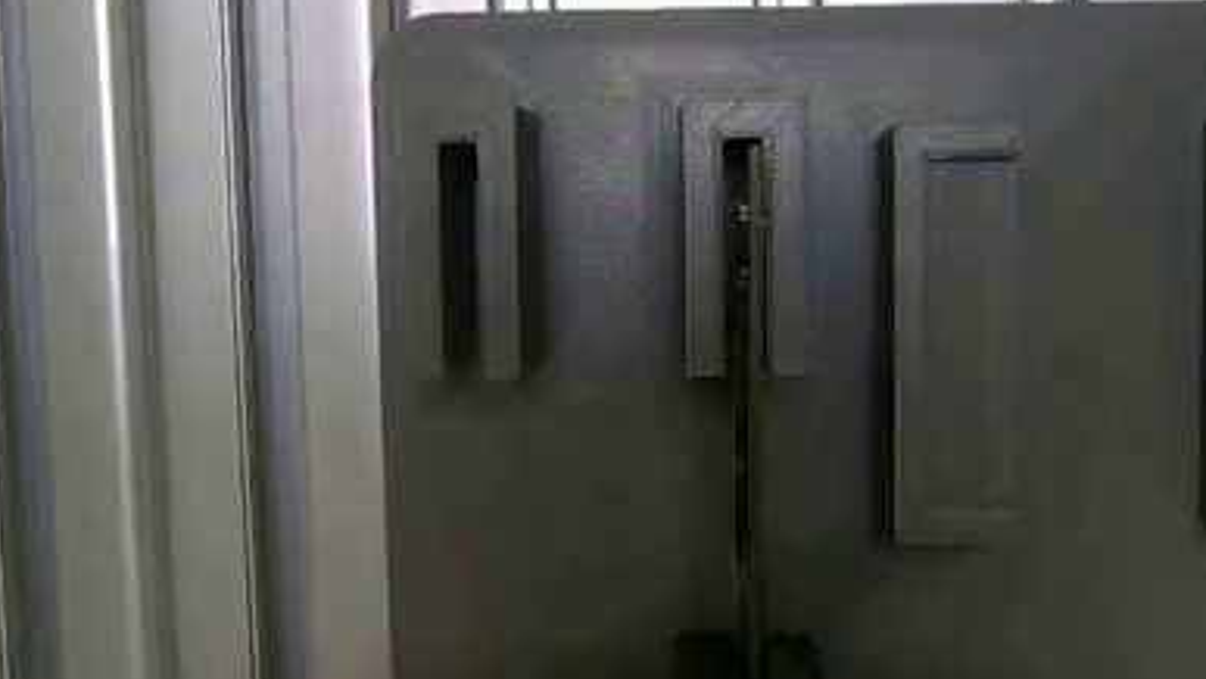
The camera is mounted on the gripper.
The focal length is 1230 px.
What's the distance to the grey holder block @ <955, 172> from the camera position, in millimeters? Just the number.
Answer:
167
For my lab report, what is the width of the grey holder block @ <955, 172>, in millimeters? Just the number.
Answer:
18
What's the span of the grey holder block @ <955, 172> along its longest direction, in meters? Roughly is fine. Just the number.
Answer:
0.06
